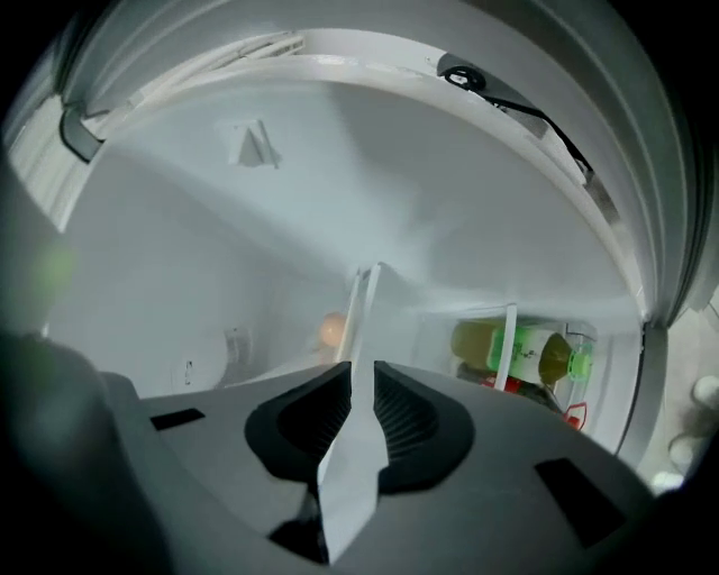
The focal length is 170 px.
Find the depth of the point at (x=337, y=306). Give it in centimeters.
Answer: 42.5
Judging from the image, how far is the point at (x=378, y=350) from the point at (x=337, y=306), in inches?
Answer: 6.1
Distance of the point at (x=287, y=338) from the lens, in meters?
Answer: 0.388
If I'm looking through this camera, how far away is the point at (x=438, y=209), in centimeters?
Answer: 8.3
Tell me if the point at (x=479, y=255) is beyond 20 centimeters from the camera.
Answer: No.
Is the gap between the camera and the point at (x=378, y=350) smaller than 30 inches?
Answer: Yes.
